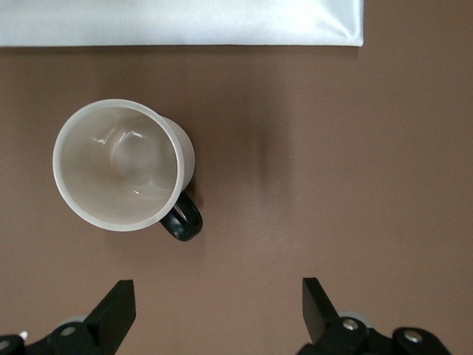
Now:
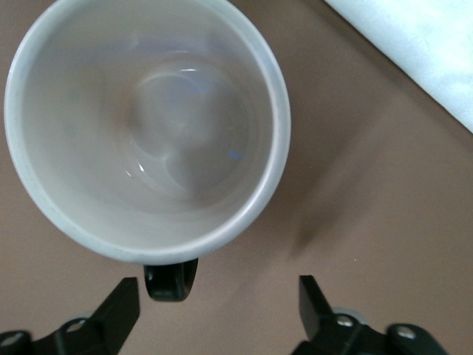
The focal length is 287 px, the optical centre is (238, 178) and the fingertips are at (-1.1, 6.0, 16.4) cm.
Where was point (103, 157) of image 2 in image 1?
[119, 199]
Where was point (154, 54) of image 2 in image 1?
[106, 136]
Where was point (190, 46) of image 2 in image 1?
[117, 122]
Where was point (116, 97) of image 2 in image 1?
[105, 169]
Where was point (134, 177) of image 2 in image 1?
[135, 199]
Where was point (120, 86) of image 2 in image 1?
[103, 162]
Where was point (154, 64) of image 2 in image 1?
[110, 141]
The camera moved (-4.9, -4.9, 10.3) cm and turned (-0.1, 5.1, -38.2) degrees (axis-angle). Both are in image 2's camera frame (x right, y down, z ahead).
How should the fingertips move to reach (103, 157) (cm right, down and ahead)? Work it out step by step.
Same point in image 1: (119, 199)
Lens distortion: small
Corrected for the turn = (119, 199) rotated by (0.1, -5.1, 38.2) degrees = (103, 110)
Parallax in y = 110 − 157 = -47 px
Pixels from centre = 110 − 178 = -68 px
Depth = (focal length × move down − pixels from centre × move ahead) / parallax = (287 × (-4.9) − (-68) × 10.3) / (-47) = (-1406.3 − (-700.4)) / (-47) = -705.9 / (-47) = 15.0 cm
Right of the camera = (x − centre x) × depth / focal length = (103 − 238) × 15.0 / 287 = -7.1 cm
Down from the camera = (y − centre y) × depth / focal length = (157 − 178) × 15.0 / 287 = -1.1 cm
Offset = (right, down, depth) − fingertips = (-7.1, -1.1, 15.0) − (-1.1, 6.0, 16.4) = (-6.0, -7.1, -1.4) cm
Between the fingers? no
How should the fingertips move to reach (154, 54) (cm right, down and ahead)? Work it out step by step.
Same point in image 1: (106, 136)
Lens distortion: small
Corrected for the turn = (106, 136) rotated by (0.1, -5.1, 38.2) degrees = (133, 50)
Parallax in x = 133 − 154 = -21 px
Pixels from centre = 133 − 238 = -105 px
Depth = (focal length × move right − pixels from centre × move ahead) / parallax = (287 × (-4.9) − (-105) × 10.3) / (-21) = (-1406.3 − (-1081.5)) / (-21) = -324.8 / (-21) = 15.5 cm
Right of the camera = (x − centre x) × depth / focal length = (154 − 238) × 15.5 / 287 = -4.5 cm
Down from the camera = (y − centre y) × depth / focal length = (54 − 178) × 15.5 / 287 = -6.7 cm
Offset = (right, down, depth) − fingertips = (-4.5, -6.7, 15.5) − (-1.1, 6.0, 16.4) = (-3.4, -12.7, -0.9) cm
Between the fingers? no
